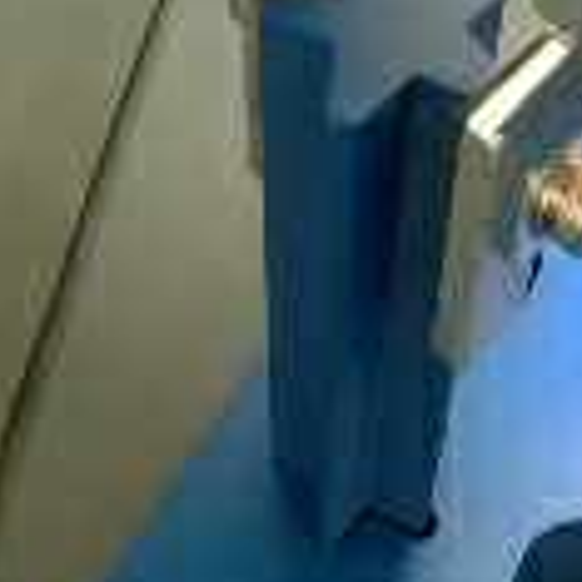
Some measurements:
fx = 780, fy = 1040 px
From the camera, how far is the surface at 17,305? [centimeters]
29.3 cm

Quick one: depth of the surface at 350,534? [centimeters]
19.3 cm

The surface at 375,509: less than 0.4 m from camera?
yep

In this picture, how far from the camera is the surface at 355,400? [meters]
0.157 m

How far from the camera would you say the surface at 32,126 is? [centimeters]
32.6 cm

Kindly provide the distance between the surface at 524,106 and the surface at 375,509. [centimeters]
10.4 cm

